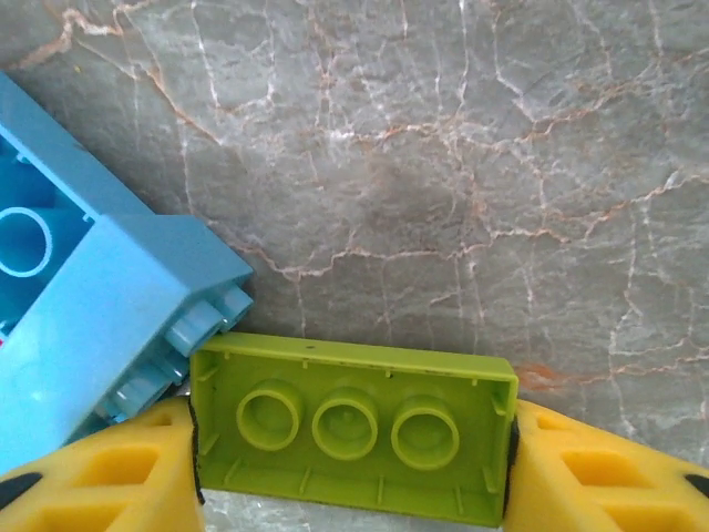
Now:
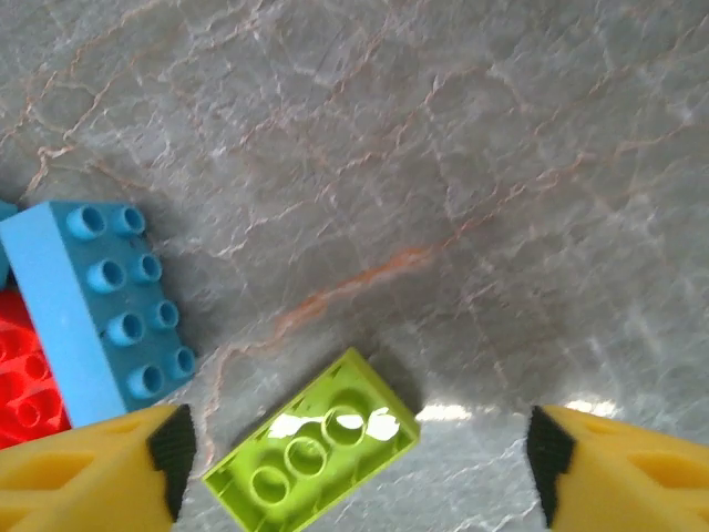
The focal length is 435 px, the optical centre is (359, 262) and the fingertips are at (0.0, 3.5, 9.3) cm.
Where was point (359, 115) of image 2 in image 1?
[554, 176]
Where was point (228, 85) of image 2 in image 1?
[393, 53]
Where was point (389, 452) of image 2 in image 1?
out of view
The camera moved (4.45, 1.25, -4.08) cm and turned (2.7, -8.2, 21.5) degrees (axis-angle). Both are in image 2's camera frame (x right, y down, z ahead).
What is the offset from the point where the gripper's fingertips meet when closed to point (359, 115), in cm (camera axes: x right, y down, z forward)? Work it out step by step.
In image 1: (554, 176)
Lens distortion: small
Corrected for the turn = (554, 176) rotated by (-2.7, 8.2, -21.5) degrees = (584, 110)
Shift in x = 584 - 359 = 225 px
Pixels from centre = 584 - 359 = 225 px
Depth = (focal length · move right - pixels from centre · move ahead) / shift = (435 · 4.45 - 225 · (-4.08)) / 225 = (1935.75 - (-918)) / 225 = 2853.75 / 225 = 12.7 cm
Right of the camera = (x - centre x) · depth / focal length = (359 - 359) · 12.7 / 435 = 0.0 cm
Down from the camera = (y - centre y) · depth / focal length = (115 - 262) · 12.7 / 435 = -4.3 cm
From the fingertips = (right, down, depth) - fingertips = (0.0, -4.3, 12.7) - (0.0, 3.5, 9.3) = (0.0, -7.8, 3.4) cm
If I closed now, would that point be between the fingertips? no
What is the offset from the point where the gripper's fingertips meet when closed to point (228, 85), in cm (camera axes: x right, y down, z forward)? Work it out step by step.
In image 1: (393, 53)
Lens distortion: small
Corrected for the turn = (393, 53) rotated by (-2.7, 8.2, -21.5) degrees = (379, 66)
Shift in x = 379 - 228 = 151 px
Pixels from centre = 379 - 359 = 20 px
Depth = (focal length · move right - pixels from centre · move ahead) / shift = (435 · 4.45 - 20 · (-4.08)) / 151 = (1935.75 - (-81.6)) / 151 = 2017.35 / 151 = 13.4 cm
Right of the camera = (x - centre x) · depth / focal length = (228 - 359) · 13.4 / 435 = -4.0 cm
Down from the camera = (y - centre y) · depth / focal length = (85 - 262) · 13.4 / 435 = -5.5 cm
From the fingertips = (right, down, depth) - fingertips = (-4.0, -5.5, 13.4) - (0.0, 3.5, 9.3) = (-4.0, -9.0, 4.1) cm
If I closed now, would that point be between the fingertips? no
